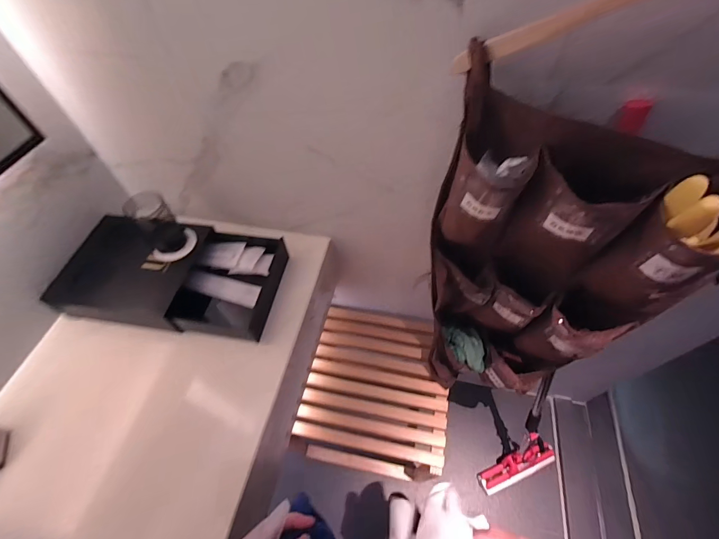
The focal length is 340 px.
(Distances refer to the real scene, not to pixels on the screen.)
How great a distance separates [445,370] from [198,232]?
69.5 centimetres

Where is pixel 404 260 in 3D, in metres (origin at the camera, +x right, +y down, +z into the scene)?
(0.112, -0.022, 0.848)

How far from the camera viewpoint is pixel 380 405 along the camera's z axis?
3.137 feet

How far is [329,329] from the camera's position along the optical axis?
3.371 ft

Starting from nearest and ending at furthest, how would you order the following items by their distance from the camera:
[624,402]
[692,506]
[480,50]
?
[480,50]
[692,506]
[624,402]

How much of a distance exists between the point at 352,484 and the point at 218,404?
562 mm

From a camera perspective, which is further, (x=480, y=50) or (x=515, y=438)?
(x=515, y=438)

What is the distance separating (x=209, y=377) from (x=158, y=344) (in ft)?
0.705

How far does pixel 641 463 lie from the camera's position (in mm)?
1177

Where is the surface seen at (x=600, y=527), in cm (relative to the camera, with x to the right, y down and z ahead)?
(78.1, 83.7, 109.5)

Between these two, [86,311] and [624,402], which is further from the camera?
[624,402]

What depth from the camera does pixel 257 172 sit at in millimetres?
709

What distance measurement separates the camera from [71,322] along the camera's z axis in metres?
0.729

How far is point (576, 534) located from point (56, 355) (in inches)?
60.14

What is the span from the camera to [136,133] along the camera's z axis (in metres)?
0.673

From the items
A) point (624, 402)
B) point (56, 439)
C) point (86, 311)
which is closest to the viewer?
point (56, 439)

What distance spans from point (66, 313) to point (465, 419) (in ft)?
4.251

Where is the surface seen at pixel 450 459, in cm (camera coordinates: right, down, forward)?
(33.3, 70.1, 124.3)

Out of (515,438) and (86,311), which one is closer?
(86,311)

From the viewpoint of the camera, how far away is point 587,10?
314 millimetres

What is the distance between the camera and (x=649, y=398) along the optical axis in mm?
1262

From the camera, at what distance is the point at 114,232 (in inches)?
31.54

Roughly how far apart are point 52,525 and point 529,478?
1.333 meters
